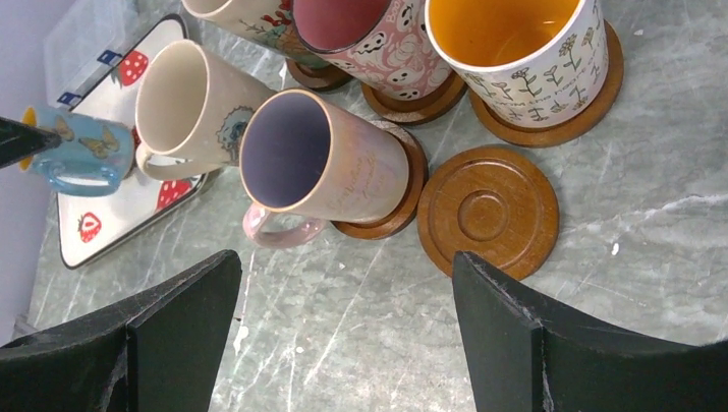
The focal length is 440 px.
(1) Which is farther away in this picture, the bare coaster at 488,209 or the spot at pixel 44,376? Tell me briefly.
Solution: It's the bare coaster at 488,209.
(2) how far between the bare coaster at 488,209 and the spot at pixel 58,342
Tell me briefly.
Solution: Close to 311mm.
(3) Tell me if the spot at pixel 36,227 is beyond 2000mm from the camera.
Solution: No
